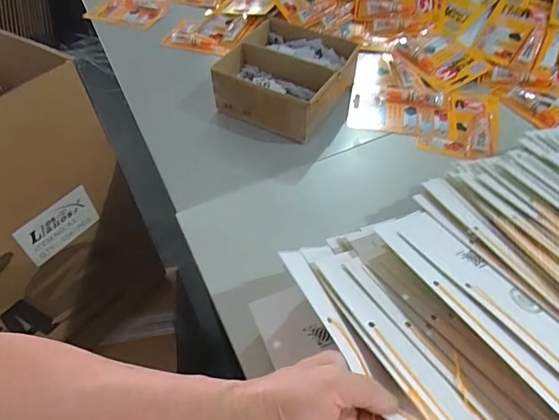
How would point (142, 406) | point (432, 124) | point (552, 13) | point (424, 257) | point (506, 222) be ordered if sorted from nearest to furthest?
point (142, 406), point (424, 257), point (506, 222), point (432, 124), point (552, 13)

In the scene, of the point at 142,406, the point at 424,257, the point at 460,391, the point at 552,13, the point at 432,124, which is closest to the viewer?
the point at 142,406

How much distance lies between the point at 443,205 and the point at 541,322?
0.458 ft

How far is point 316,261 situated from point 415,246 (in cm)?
9.4

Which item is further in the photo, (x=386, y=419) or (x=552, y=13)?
(x=552, y=13)

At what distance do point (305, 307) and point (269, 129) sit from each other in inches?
11.55

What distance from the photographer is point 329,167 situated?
54.9cm

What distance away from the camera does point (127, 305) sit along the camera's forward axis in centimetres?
82.4

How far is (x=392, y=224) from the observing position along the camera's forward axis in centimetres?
40.4

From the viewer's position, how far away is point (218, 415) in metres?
0.268

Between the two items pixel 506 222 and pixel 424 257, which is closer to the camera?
pixel 424 257

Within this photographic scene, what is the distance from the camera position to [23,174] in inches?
20.63

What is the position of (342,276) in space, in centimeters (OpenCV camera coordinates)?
(5.8, 6.2, 38.1)

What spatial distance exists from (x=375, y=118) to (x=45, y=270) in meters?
0.552

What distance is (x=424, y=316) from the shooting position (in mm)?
356

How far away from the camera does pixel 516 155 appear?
1.622ft

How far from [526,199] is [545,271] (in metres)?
0.093

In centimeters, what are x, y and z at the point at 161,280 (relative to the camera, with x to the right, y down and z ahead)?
(-24.1, 14.4, 83.6)

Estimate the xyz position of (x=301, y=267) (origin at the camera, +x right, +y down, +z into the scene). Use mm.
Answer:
(20, 53, 378)

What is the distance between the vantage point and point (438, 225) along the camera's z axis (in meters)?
0.415

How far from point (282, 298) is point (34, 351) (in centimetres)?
21.2

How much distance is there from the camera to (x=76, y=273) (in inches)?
26.61

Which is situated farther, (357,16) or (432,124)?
(357,16)
